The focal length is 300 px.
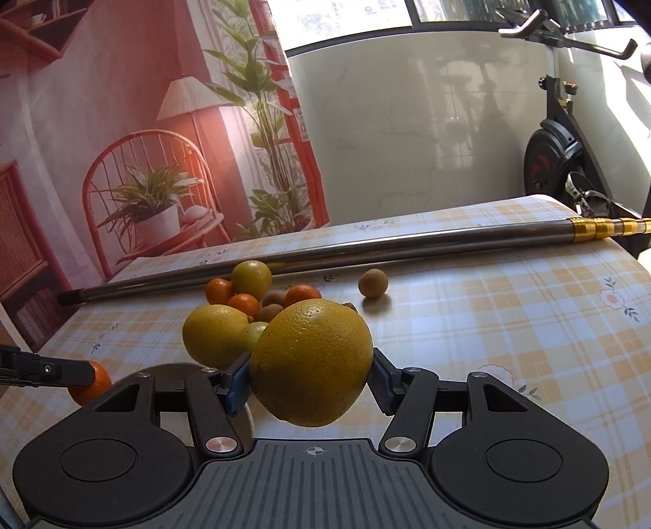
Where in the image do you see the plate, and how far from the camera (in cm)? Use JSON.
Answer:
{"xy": [171, 369], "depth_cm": 23.6}

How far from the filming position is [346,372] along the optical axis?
105 millimetres

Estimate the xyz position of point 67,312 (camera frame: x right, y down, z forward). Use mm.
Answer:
(-649, 73, 614)

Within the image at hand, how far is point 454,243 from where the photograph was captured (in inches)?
12.10

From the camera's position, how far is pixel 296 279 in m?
0.368

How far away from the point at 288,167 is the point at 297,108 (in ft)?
0.876

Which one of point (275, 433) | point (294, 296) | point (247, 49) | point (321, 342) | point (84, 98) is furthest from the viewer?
point (247, 49)

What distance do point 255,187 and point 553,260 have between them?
37.45 inches

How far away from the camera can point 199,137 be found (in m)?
0.824

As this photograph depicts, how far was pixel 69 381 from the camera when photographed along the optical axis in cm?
15.0

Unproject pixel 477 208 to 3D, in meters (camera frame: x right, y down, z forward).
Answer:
(0.262, -0.120, 0.418)

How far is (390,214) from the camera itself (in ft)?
4.613

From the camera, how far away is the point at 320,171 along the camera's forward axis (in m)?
1.345

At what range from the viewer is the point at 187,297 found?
0.403m

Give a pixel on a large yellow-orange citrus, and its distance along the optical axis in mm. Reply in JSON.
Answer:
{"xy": [311, 362], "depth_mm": 103}

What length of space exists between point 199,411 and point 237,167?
39.47 inches

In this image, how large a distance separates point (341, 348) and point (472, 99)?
4.776 ft

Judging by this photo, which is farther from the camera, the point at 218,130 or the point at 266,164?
the point at 266,164

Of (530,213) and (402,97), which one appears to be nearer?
(530,213)
